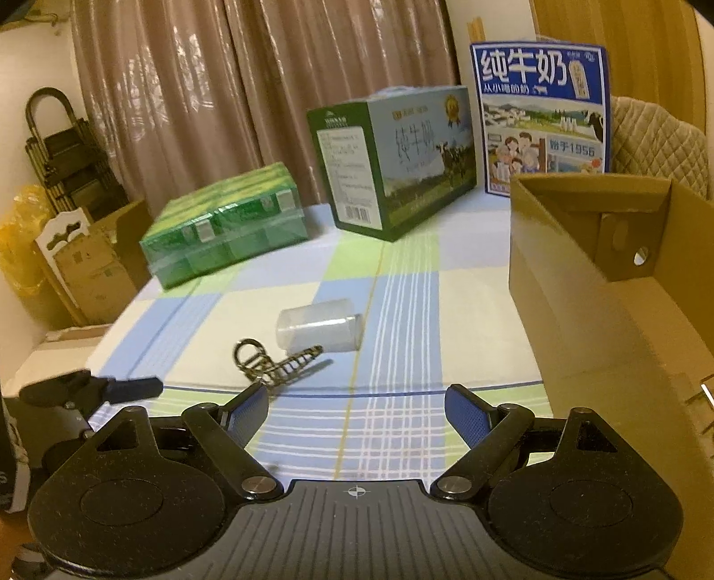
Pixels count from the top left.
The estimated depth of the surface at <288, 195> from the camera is 0.463 m.
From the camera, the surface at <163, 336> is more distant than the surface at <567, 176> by 0.145 m.
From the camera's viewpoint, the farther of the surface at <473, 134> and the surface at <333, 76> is the surface at <333, 76>.
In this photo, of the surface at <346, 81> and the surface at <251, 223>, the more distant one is the surface at <346, 81>.
